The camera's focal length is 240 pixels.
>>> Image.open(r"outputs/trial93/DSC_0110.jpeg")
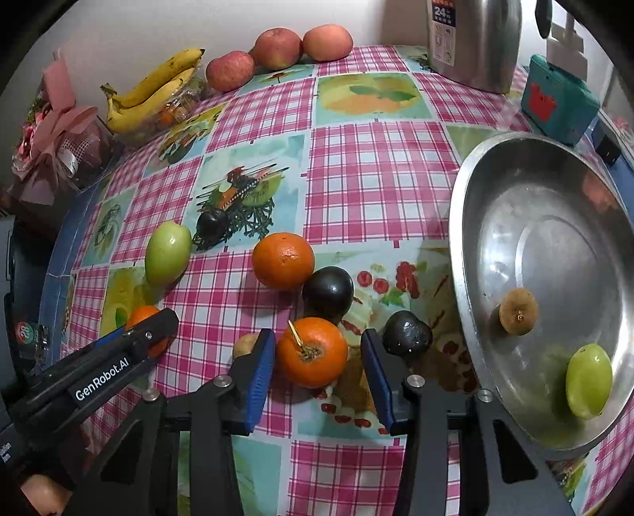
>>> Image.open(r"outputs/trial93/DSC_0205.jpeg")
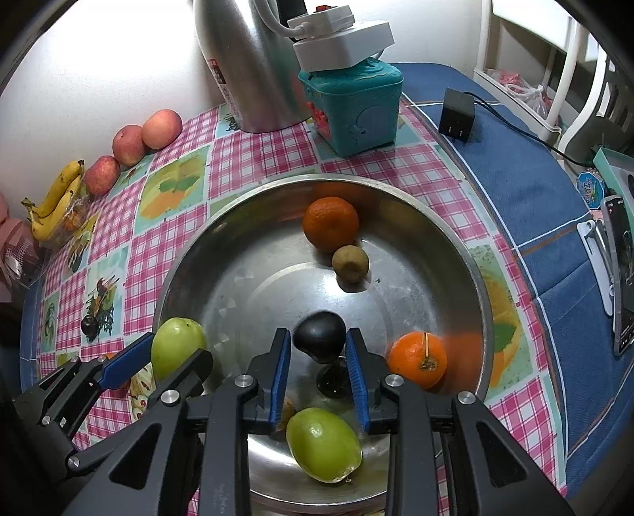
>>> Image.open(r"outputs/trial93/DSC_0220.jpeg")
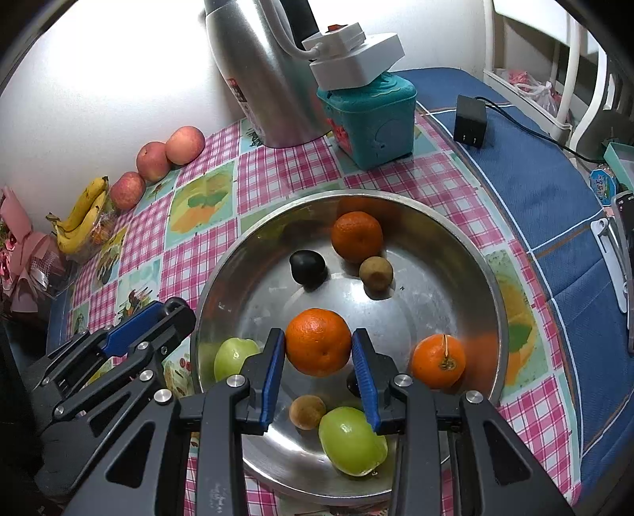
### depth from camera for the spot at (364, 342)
10.4 centimeters

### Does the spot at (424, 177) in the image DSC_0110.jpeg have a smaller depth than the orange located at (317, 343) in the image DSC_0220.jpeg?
No

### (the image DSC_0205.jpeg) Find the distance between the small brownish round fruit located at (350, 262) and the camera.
15.6 centimeters

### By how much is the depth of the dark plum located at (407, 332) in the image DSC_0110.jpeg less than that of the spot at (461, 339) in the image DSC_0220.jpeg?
3.6 centimeters

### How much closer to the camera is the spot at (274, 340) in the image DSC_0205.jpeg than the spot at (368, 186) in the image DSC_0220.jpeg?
12.3 centimeters

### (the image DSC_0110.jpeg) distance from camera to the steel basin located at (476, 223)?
12.5 centimeters

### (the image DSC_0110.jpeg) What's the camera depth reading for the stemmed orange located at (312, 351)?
10.8 centimeters

